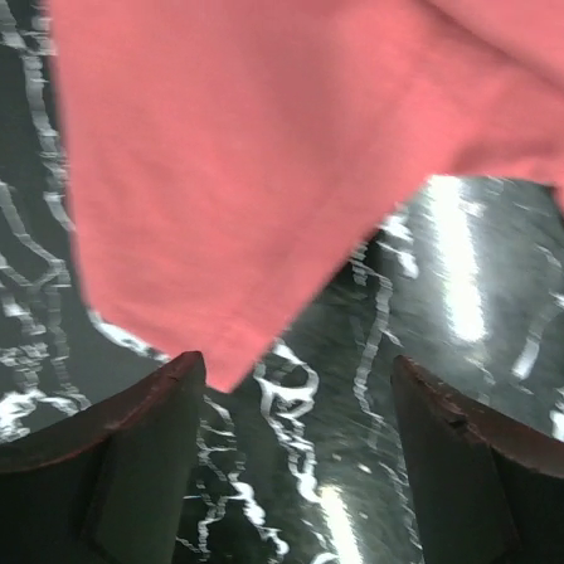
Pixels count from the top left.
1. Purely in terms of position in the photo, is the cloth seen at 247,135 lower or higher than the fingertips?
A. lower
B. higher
B.
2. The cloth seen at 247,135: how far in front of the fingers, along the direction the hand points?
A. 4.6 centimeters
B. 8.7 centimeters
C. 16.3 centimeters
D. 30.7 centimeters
B.
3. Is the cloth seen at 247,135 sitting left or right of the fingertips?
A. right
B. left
B.
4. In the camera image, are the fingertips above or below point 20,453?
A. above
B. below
A.
